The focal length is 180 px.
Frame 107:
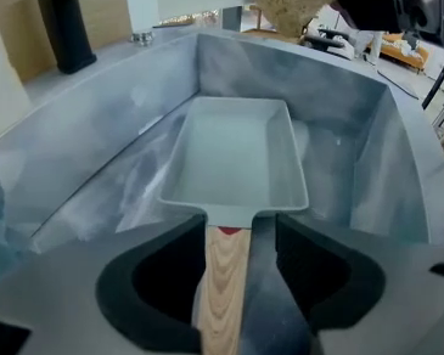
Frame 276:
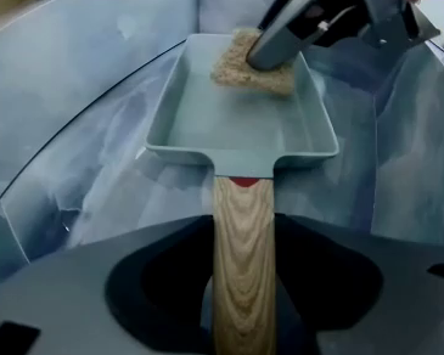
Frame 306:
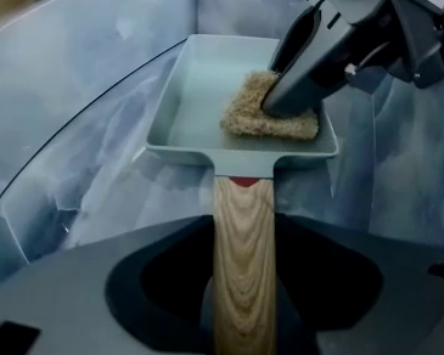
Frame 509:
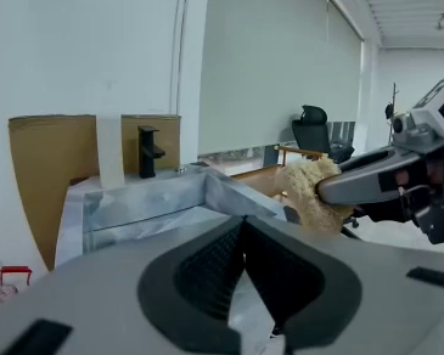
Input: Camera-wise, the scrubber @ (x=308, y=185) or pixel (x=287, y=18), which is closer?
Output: scrubber @ (x=308, y=185)
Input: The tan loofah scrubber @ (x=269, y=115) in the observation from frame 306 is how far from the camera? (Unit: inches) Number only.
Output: 5.9
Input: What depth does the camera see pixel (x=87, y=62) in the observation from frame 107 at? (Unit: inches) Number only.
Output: 7.4
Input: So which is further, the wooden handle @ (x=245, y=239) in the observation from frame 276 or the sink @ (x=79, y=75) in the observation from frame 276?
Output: sink
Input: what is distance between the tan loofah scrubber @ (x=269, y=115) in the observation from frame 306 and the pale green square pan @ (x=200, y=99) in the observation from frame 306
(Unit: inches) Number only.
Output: 3.8
